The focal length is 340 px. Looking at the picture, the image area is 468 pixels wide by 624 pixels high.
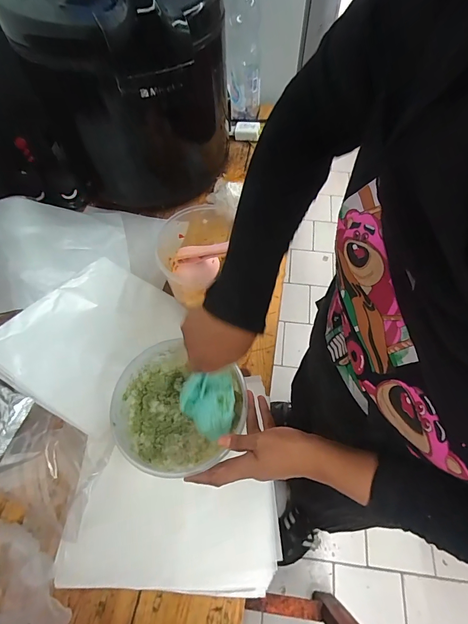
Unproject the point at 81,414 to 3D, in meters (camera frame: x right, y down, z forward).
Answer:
(-0.227, 0.153, 0.528)

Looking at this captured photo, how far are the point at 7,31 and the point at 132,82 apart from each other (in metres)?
0.21

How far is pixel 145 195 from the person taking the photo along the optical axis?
30.40 inches

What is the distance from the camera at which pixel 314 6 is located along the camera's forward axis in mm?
795

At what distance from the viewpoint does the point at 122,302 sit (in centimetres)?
65.8

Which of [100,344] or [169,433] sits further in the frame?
[100,344]

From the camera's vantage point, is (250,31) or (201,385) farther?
(250,31)

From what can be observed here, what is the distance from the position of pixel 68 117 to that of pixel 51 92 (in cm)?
4.8

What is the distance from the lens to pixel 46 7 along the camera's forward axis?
509 mm

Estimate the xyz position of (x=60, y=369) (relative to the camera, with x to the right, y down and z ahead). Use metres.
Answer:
(-0.275, 0.091, 0.562)

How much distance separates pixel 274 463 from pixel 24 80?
811 millimetres

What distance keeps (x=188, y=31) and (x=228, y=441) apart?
1.887 feet

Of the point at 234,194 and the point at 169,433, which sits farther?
the point at 234,194

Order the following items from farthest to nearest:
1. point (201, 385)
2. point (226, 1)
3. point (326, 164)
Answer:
point (226, 1), point (201, 385), point (326, 164)

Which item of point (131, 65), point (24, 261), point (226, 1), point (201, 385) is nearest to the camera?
point (201, 385)

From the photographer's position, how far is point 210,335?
35.1cm

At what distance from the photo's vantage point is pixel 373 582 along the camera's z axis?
39.30 inches

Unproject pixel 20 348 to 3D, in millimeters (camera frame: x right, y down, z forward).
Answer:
(-334, 58, 556)

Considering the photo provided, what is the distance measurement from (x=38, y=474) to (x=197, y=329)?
1.113 feet

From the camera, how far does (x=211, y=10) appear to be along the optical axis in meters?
0.54

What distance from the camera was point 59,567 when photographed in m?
0.46

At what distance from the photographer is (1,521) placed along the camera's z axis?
0.48 m

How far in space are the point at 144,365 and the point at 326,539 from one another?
90.0 centimetres
